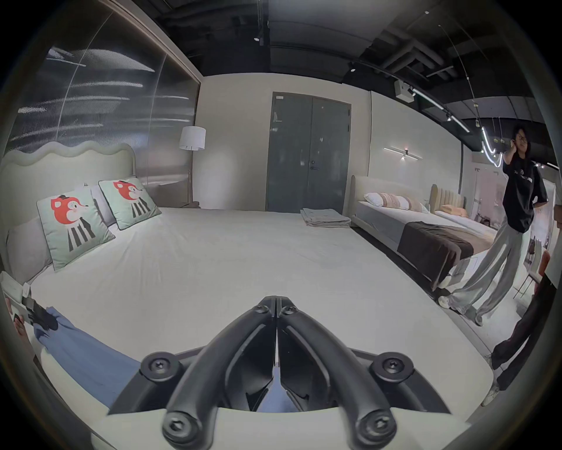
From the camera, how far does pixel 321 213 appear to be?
1.239m

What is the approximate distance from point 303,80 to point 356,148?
1618mm

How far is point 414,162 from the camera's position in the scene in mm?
2708

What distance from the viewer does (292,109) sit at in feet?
8.020

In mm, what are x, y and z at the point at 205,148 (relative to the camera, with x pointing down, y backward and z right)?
(-1382, -2558, -1346)

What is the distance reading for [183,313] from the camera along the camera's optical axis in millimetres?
317

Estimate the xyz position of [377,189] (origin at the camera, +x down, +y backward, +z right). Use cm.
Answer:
(-65.4, -266.5, 176.5)

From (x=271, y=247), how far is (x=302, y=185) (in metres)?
2.343

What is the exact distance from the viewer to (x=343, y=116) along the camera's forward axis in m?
2.489

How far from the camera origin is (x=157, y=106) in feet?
4.352

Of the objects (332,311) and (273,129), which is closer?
(332,311)

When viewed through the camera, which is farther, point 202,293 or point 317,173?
point 317,173

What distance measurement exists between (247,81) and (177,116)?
139.5 centimetres

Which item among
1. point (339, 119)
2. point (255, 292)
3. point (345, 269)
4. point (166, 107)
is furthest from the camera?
point (339, 119)

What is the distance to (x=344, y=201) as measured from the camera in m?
2.981

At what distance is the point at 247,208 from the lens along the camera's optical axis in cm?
293.6

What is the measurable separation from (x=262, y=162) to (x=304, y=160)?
73.1cm

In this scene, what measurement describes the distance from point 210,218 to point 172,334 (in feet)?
2.954

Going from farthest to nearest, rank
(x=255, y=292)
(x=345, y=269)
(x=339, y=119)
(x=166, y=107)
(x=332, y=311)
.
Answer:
(x=339, y=119)
(x=166, y=107)
(x=345, y=269)
(x=255, y=292)
(x=332, y=311)

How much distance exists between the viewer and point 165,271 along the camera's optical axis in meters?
0.455

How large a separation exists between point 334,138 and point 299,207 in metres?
1.427

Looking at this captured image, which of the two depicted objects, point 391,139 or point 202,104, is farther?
point 391,139

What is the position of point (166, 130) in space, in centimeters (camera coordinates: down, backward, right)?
(-130.7, -168.1, -156.8)
